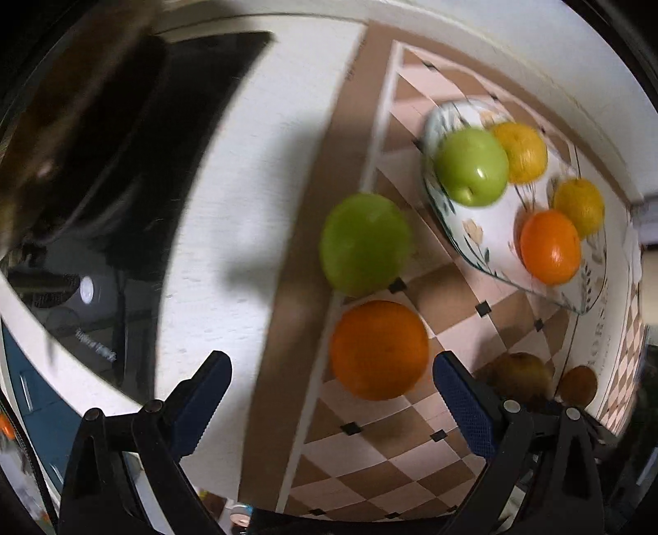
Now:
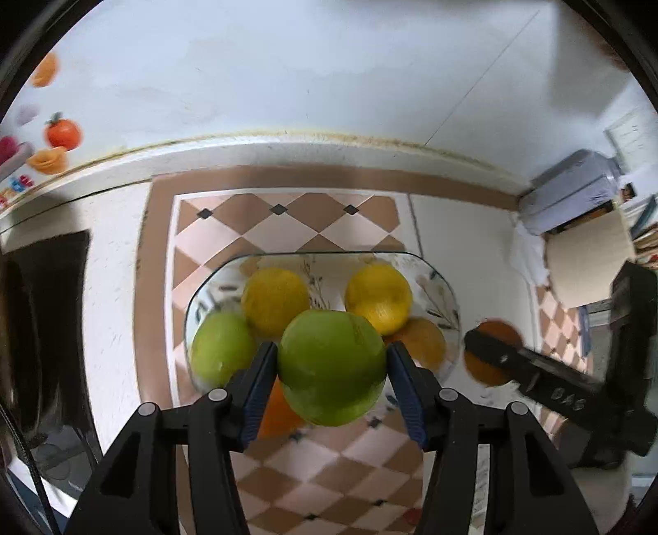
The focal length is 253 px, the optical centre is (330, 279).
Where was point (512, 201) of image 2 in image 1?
[628, 204]
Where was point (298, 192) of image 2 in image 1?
[506, 96]
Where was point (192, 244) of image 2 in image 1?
[416, 79]
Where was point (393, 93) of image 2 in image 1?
[590, 66]
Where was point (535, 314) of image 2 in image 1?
[627, 307]
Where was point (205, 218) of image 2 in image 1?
[429, 68]
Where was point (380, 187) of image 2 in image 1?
[559, 127]
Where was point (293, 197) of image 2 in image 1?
[504, 98]
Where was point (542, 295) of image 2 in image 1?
[633, 295]
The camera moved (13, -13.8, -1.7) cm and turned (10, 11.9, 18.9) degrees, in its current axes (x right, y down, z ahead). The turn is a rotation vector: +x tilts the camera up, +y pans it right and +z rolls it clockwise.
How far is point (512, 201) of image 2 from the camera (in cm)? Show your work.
In image 1: (628, 204)
Lens distortion: too large to triangulate
Depth by eye ≈ 37.7 cm
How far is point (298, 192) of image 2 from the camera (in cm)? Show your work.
In image 1: (506, 96)
Lens distortion: too large to triangulate
Depth by eye ≈ 28.0 cm
